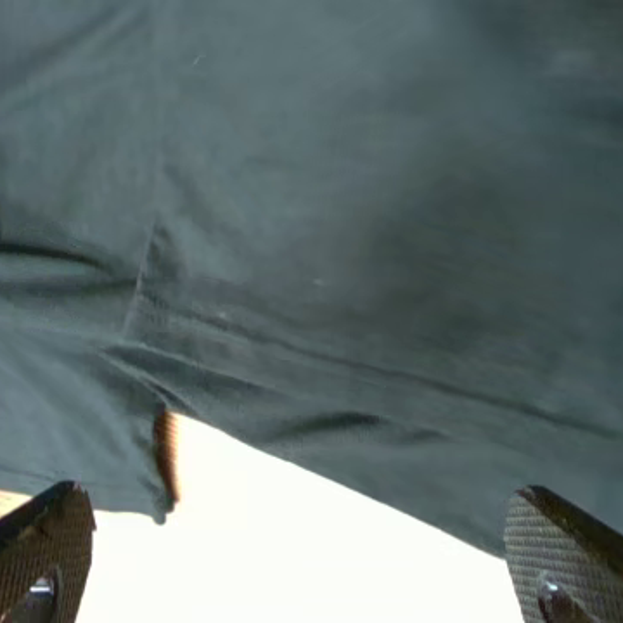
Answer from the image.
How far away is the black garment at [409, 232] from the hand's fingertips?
Distance is 5in.
